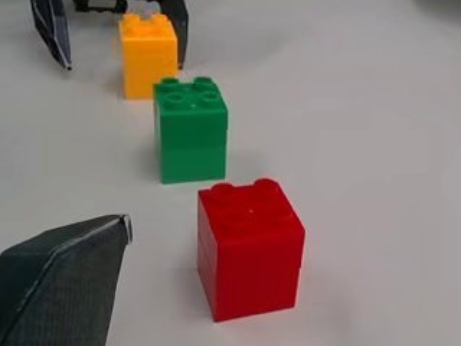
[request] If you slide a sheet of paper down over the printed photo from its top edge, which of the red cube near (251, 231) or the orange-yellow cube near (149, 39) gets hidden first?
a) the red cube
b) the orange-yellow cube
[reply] b
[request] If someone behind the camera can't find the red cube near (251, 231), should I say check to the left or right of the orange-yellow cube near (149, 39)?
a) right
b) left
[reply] a
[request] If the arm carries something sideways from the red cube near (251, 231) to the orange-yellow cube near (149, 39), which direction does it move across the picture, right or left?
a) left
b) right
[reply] a
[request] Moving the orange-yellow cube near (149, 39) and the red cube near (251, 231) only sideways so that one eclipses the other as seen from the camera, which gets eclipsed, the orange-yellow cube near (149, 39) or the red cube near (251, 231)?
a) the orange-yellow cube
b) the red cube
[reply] a
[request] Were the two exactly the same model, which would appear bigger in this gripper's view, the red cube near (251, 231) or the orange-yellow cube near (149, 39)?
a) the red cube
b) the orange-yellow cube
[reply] a
